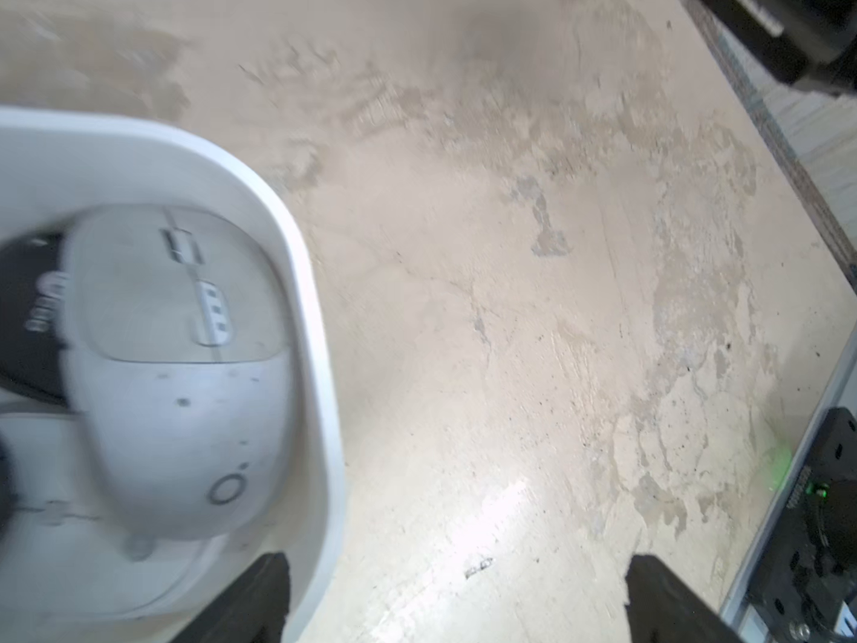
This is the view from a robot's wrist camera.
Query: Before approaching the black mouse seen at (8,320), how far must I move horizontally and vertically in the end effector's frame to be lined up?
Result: left 5.6 in / up 1.5 in
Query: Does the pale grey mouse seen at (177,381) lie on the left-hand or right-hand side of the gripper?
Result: left
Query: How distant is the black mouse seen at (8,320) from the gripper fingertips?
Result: 6.2 in
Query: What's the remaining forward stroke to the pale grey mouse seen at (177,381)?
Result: 1.6 in
